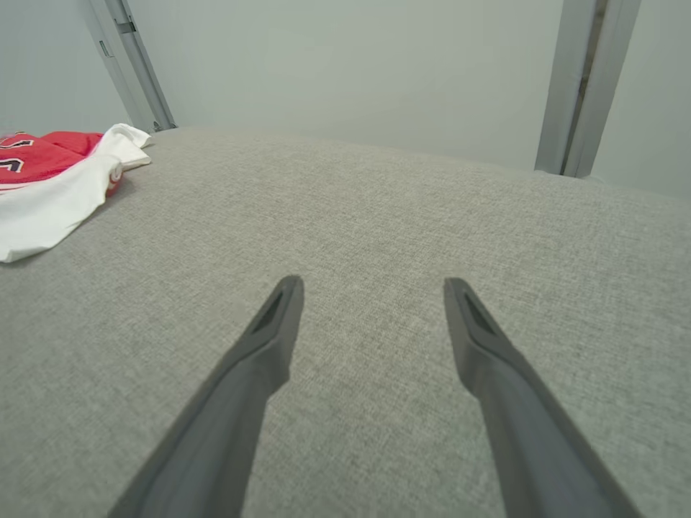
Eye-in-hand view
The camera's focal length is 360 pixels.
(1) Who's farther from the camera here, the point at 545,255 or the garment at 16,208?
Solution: the garment at 16,208
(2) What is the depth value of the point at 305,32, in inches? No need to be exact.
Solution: 24 in
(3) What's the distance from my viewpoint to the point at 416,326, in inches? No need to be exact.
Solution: 6 in
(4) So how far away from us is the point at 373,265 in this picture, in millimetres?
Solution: 174 mm
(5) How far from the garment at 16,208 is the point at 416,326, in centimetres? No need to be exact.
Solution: 32 cm
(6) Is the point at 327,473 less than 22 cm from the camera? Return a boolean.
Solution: true
